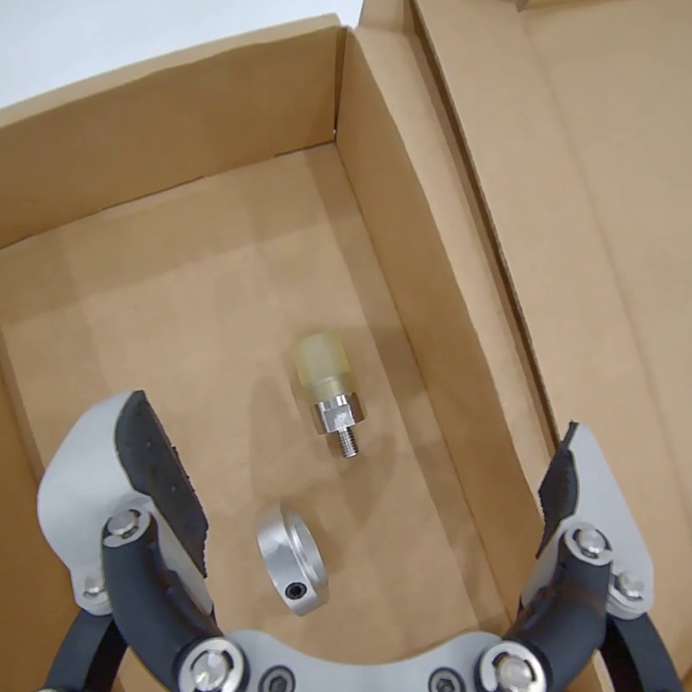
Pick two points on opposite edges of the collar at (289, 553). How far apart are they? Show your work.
True span: about 4.3 cm
Edge pixels: (271, 511), (314, 609)
Span in the image = sqrt((314 - 271)^2 + (609 - 511)^2) = 107 px
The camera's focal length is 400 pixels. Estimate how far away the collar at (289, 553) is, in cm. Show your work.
Distance from the camera = focal length * true span / span in the image = 400 * 4.3 / 107 = 16.1 cm
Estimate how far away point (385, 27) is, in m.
0.15
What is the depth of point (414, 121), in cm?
15.0
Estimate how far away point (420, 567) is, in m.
0.21
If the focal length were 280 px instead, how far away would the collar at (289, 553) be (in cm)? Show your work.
Distance from the camera = focal length * true span / span in the image = 280 * 4.3 / 107 = 11.3 cm
